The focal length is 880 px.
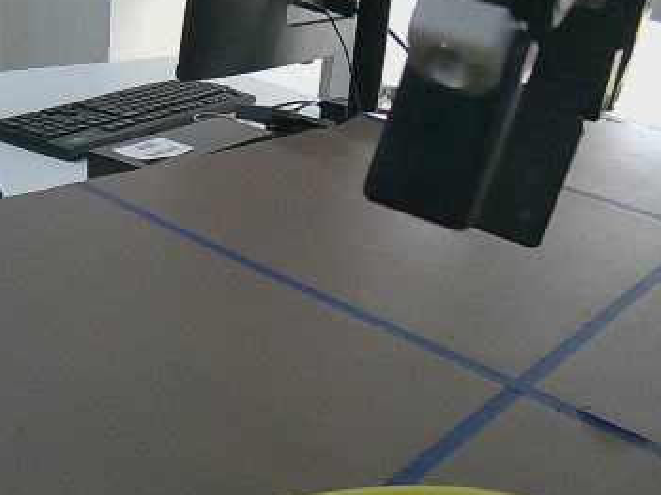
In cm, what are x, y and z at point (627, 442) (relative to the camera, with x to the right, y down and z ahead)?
(16.1, 10.6, 47.2)

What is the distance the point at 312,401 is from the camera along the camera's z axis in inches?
18.42

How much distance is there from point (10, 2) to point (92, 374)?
2.110 metres

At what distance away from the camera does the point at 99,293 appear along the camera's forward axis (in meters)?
0.549

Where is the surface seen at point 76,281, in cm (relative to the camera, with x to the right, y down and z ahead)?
(-16.1, 2.2, 55.8)

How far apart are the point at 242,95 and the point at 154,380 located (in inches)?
39.92

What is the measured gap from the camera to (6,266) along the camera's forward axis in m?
0.564

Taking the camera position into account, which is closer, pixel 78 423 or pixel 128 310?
pixel 78 423

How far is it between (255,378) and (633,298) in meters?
0.319

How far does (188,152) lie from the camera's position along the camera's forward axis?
93.5 cm

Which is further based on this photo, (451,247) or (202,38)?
(202,38)

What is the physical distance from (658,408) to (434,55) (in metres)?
0.379

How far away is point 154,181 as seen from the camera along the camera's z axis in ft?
2.441

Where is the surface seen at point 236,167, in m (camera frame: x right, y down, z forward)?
(-0.086, -0.072, 0.809)

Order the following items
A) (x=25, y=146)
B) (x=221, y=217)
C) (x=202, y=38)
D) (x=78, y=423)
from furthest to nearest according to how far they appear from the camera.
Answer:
(x=25, y=146) > (x=202, y=38) > (x=221, y=217) > (x=78, y=423)

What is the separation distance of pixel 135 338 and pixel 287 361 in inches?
3.47

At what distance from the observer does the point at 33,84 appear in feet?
4.425

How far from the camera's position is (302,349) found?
51.8 centimetres

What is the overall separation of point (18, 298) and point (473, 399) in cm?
27.5

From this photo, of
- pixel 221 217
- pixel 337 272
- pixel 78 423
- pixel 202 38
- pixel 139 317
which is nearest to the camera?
pixel 78 423

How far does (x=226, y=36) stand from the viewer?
96.5cm

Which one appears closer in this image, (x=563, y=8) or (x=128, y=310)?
(x=563, y=8)

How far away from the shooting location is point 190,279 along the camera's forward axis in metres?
0.583
